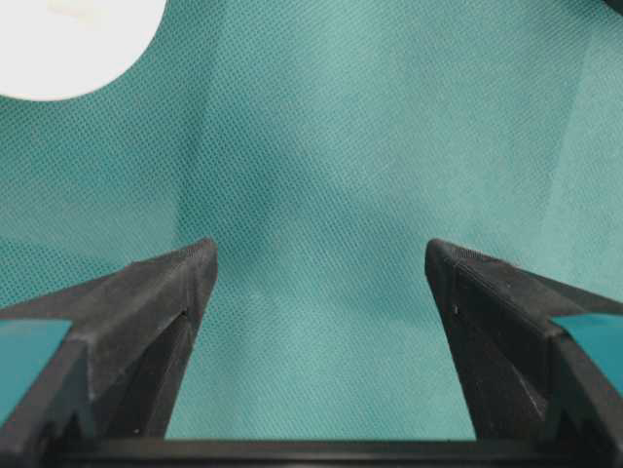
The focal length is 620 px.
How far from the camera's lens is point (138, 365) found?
133mm

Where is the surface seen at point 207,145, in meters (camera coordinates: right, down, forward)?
(-0.030, -0.027, 0.199)

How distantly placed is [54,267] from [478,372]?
13.5 centimetres

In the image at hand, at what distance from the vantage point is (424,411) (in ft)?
0.714

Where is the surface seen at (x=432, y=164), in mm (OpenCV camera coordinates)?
(44, -22, 209)

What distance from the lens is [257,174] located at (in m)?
0.202

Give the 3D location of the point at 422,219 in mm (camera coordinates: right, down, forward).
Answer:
(41, -3, 210)

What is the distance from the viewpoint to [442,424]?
0.718 feet

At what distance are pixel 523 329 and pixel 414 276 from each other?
106mm

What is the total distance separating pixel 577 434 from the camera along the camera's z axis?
0.291ft

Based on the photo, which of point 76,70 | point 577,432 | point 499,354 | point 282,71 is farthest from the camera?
point 282,71

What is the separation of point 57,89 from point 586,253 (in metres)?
0.180

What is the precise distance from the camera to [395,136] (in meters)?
0.206

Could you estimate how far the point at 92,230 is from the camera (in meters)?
0.197

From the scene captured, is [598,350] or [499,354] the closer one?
[598,350]

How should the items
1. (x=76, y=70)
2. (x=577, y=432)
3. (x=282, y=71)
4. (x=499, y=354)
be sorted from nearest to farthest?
(x=577, y=432)
(x=499, y=354)
(x=76, y=70)
(x=282, y=71)

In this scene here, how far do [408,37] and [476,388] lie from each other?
0.395 feet

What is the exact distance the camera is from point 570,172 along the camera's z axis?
0.215m

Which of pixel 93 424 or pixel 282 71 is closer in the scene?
pixel 93 424

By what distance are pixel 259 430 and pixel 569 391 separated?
140mm

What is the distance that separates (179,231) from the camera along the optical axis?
0.201 metres

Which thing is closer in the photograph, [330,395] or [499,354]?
[499,354]
